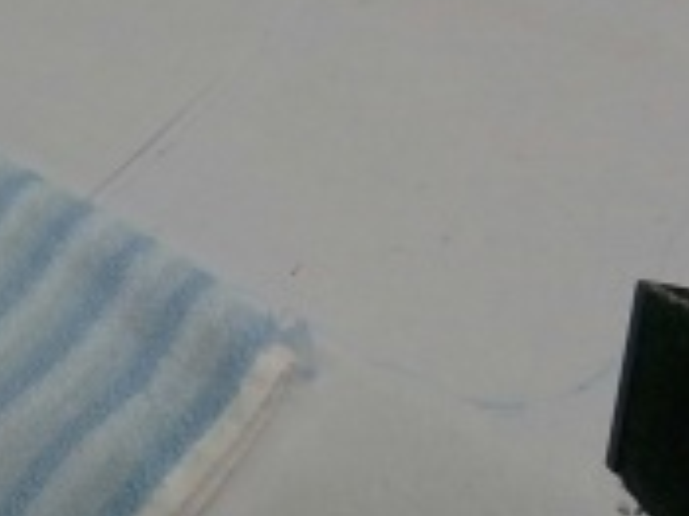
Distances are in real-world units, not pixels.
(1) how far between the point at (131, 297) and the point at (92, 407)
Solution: 1.3 in
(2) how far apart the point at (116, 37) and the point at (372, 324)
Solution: 5.3 in
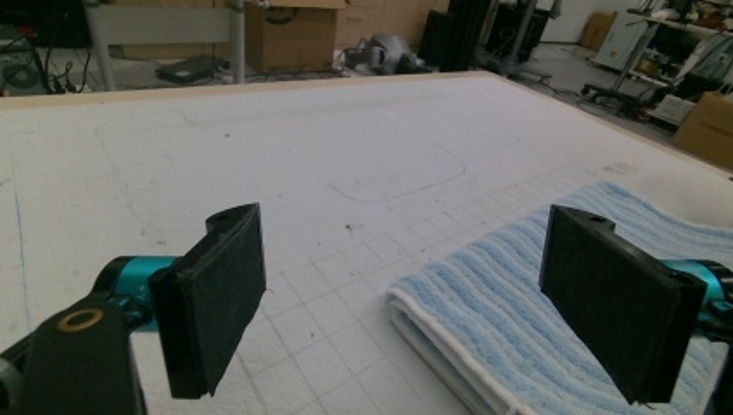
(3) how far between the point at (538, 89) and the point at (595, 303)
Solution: 135.9 in
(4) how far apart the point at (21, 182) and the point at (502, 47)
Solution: 148.0 in
